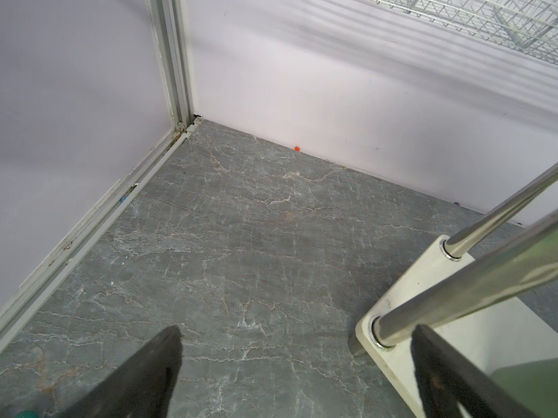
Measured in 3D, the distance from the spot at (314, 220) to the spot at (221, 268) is 0.160 meters.
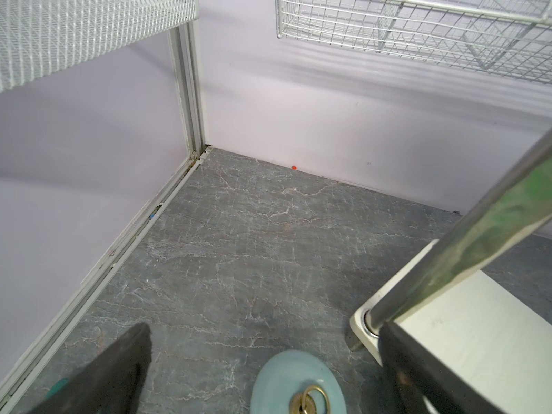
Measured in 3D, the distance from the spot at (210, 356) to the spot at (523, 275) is 0.520 meters.
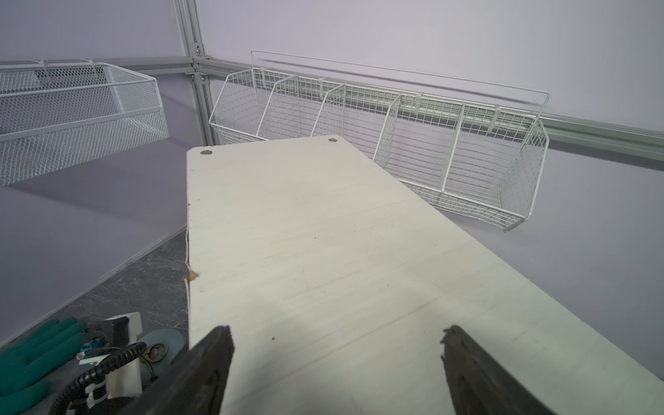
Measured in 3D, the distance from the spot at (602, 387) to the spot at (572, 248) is 0.461 meters.
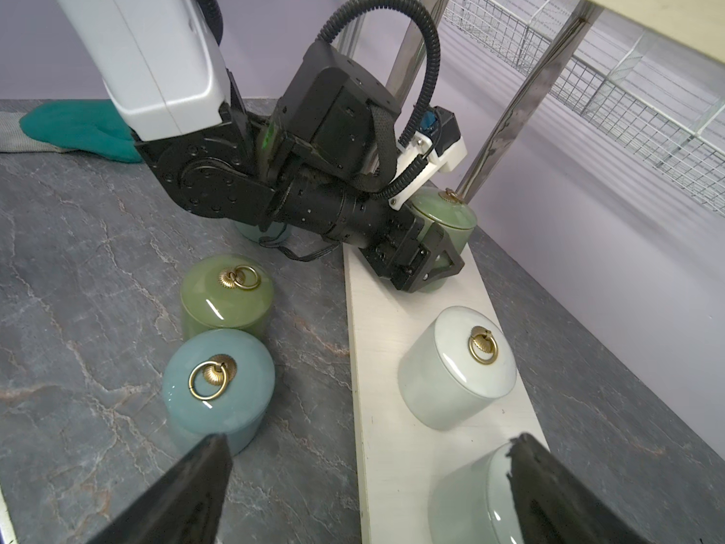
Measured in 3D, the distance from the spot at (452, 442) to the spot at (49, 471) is 0.310 meters.
